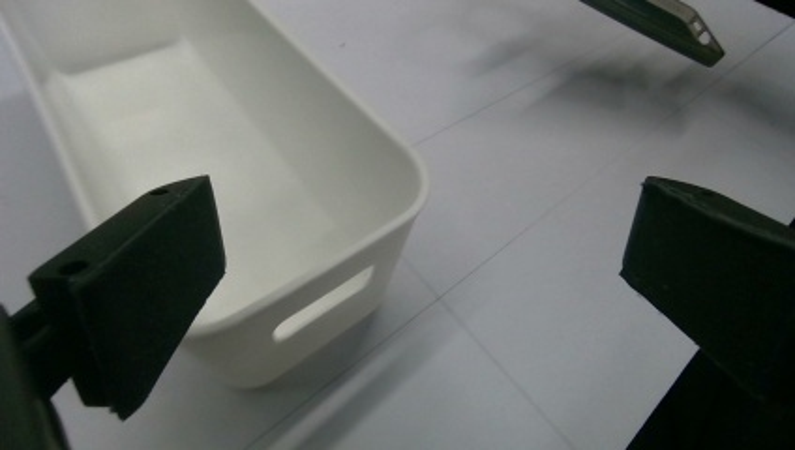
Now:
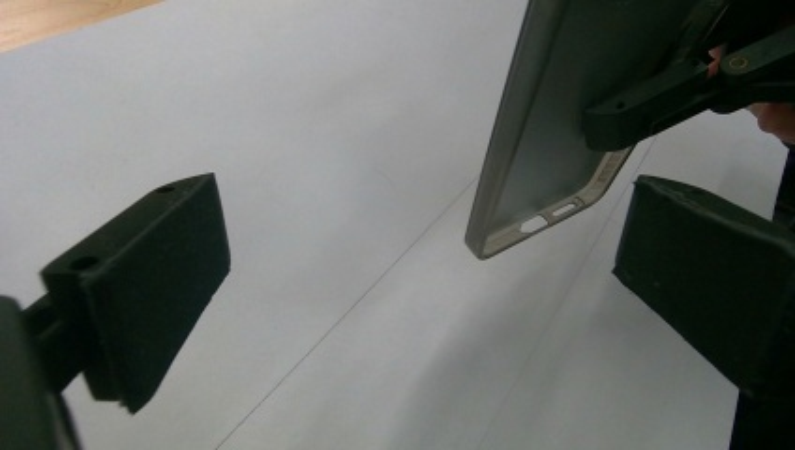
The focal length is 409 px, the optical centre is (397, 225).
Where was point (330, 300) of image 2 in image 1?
[461, 105]
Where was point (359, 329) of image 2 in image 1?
[480, 123]
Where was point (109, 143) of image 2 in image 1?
[314, 0]
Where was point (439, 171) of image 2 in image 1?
[548, 50]
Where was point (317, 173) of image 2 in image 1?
[455, 37]
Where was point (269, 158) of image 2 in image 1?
[420, 23]
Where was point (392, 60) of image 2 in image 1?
out of view
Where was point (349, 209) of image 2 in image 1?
[477, 60]
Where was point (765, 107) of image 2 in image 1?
moved
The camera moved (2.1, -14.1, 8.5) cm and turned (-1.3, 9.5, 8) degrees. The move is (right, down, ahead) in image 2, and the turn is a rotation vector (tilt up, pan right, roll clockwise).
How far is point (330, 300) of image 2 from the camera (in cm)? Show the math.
Match in image 1: (461, 105)
Lens distortion: small
Corrected for the turn = (461, 105) rotated by (1.3, -9.5, -8) degrees = (375, 93)
Disparity in y = 93 − 300 = -207 px
Pixels from centre = 93 − 225 = -132 px
Depth = (focal length × move down − pixels from centre × move ahead) ÷ disparity = (409 × (-14.1) − (-132) × 8.5) ÷ (-207) = (-5766.9 − (-1122)) ÷ (-207) = -4644.9 ÷ (-207) = 22.4 cm
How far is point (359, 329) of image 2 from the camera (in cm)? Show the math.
Match in image 1: (480, 123)
Lens distortion: small
Corrected for the turn = (480, 123) rotated by (1.3, -9.5, -8) degrees = (396, 109)
Disparity in y = 109 − 329 = -220 px
Pixels from centre = 109 − 225 = -116 px
Depth = (focal length × move down − pixels from centre × move ahead) ÷ disparity = (409 × (-14.1) − (-116) × 8.5) ÷ (-220) = (-5766.9 − (-986)) ÷ (-220) = -4780.9 ÷ (-220) = 21.7 cm
